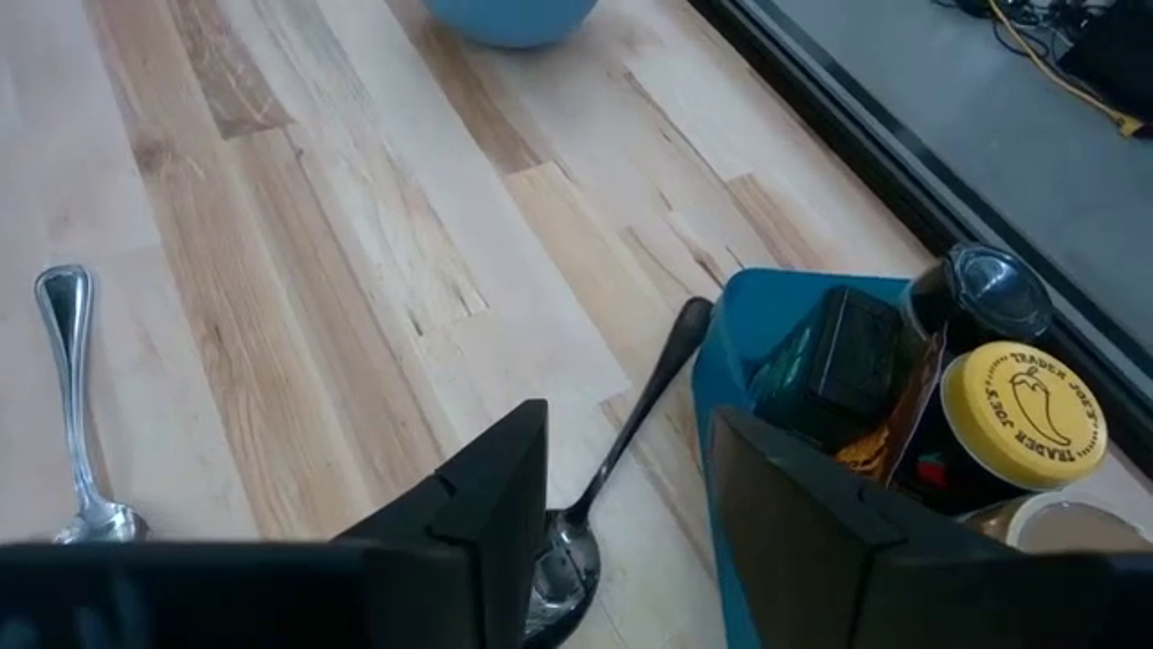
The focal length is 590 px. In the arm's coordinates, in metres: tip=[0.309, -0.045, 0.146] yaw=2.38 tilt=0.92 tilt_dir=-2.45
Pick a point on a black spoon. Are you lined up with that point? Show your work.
Black spoon: pixel (566, 577)
Going straight down, the gripper lands at: (551, 563)
Error right in the image ≈ 0.006 m
Error up in the image ≈ -0.005 m
Image right, in the arm's axes = (cos(yaw), sin(yaw)) = (cos(2.38), sin(2.38)) = (-0.724, 0.690)
Image up, in the arm's axes = (-sin(yaw), cos(yaw)) = (-0.690, -0.724)
Move = error right * image right + error up * image up = 0.006 * (-0.724, 0.690) + (-0.005) * (-0.690, -0.724) = (-0.001, 0.008) m
Goal = tip + move = (0.309, -0.045) + (-0.001, 0.008) = (0.308, -0.037) m
Distance to move = sqrt((-0.001)^2 + 0.008^2) = 0.008 m
Lined up (within 0.02 m)? 0.008 < 0.02, so yes
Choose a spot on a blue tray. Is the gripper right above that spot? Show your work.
Blue tray: pixel (766, 300)
Going straight down, the gripper lands at: (551, 563)
Error right in the image ≈ 0.092 m
Error up in the image ≈ 0.110 m
Image right, in the arm's axes = (cos(yaw), sin(yaw)) = (cos(2.38), sin(2.38)) = (-0.724, 0.690)
Image up, in the arm's axes = (-sin(yaw), cos(yaw)) = (-0.690, -0.724)
Move = error right * image right + error up * image up = 0.092 * (-0.724, 0.690) + 0.110 * (-0.690, -0.724) = (-0.143, -0.016) m
Goal = tip + move = (0.309, -0.045) + (-0.143, -0.016) = (0.166, -0.061) m
Distance to move = sqrt((-0.143)^2 + (-0.016)^2) = 0.144 m
Lined up (within 0.02 m)? 0.144 >= 0.02, so no
